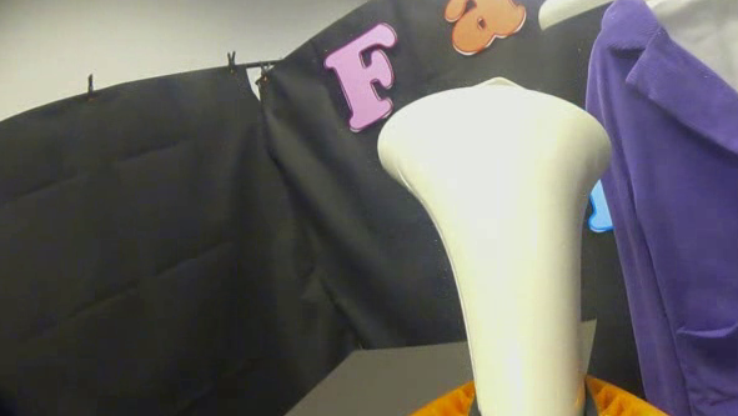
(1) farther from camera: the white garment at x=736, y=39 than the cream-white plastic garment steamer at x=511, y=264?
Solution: yep
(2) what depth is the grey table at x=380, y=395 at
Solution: Roughly 560 millimeters from the viewpoint.
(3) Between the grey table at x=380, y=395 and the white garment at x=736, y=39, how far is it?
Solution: Close to 679 millimeters.
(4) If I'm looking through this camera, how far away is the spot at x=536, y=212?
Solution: Close to 109 millimeters.
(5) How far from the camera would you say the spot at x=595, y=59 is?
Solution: 336 millimeters, roughly.
